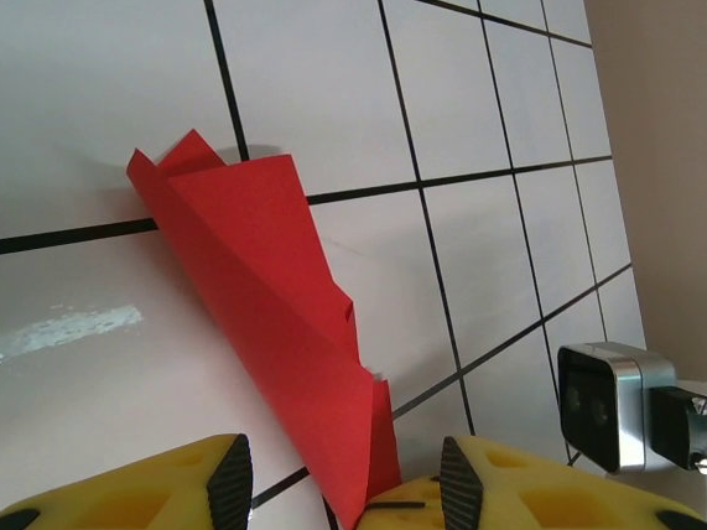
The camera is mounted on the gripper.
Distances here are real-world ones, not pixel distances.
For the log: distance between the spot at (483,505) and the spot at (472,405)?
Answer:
Just about 20.1 cm.
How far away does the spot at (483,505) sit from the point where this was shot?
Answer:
I'd estimate 7.0 cm.
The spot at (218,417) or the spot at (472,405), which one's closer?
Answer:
The closer one is the spot at (218,417).
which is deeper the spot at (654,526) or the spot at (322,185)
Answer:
The spot at (322,185), it's more distant.
